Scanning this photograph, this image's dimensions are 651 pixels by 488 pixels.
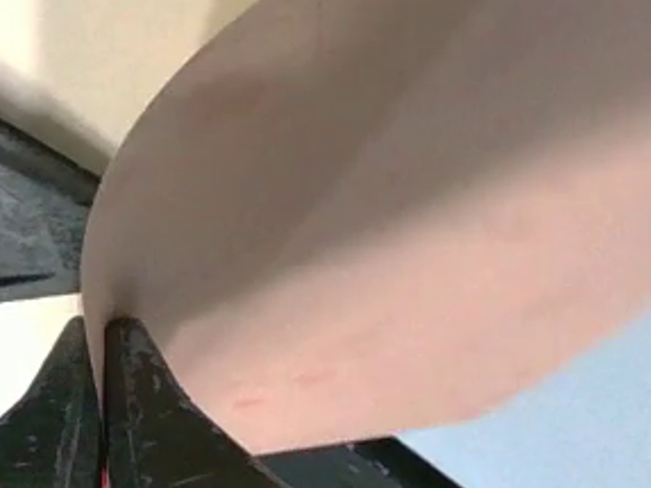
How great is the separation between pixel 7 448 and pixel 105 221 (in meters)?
0.046

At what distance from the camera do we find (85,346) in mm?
121

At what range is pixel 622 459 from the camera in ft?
1.124

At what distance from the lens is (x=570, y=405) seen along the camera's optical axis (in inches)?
13.79

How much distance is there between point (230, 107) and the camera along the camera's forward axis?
5.13 inches

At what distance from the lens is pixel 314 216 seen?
0.147 m

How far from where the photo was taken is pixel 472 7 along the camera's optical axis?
13.8 cm

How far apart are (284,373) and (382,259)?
0.026 meters

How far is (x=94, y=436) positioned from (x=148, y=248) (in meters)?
0.043

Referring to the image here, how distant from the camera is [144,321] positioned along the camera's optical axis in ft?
0.463

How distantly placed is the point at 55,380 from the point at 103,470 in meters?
0.017

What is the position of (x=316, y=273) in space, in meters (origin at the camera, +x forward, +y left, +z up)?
(0.155, 0.002, -0.005)

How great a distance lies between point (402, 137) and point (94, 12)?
0.167 ft

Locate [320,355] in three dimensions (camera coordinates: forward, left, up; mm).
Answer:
(169, 2, -19)

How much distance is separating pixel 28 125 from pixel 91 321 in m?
0.028

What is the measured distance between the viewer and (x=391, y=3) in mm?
132

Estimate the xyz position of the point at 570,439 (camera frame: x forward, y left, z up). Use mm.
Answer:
(353, -79, -65)

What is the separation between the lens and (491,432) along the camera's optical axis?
371 millimetres
